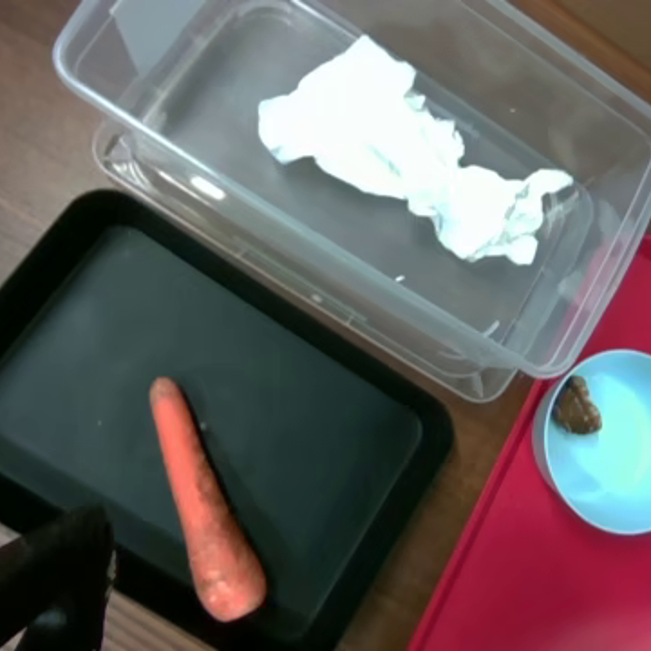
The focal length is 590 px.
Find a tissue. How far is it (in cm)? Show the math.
Position in the image: (353, 120)
Opposite edges: (299, 87), (545, 217)
Span in the image = √((545 - 299)² + (217 - 87)²) = 278 px
Real span ≈ 19.4 cm
Depth = focal length · real span / span in the image = 590 · 19.4 / 278 = 41.2 cm
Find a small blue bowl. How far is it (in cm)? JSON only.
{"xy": [622, 471], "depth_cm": 42.8}
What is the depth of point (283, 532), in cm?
37.5
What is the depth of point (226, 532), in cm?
34.1
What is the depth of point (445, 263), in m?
0.42
